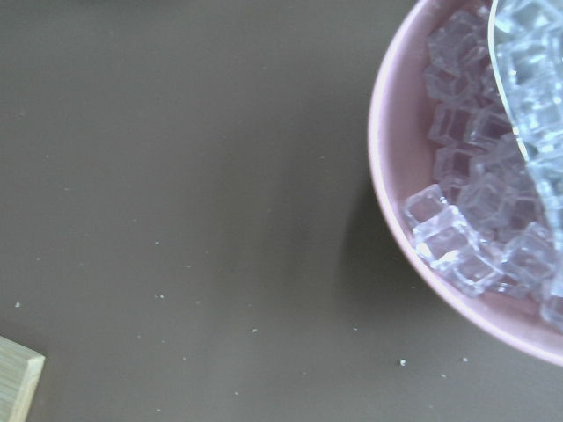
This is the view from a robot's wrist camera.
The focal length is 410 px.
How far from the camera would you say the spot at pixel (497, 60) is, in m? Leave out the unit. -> 0.188
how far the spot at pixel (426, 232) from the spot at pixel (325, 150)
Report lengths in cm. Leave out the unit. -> 10.7
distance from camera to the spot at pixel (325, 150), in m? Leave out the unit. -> 0.289
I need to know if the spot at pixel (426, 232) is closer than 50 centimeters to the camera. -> Yes
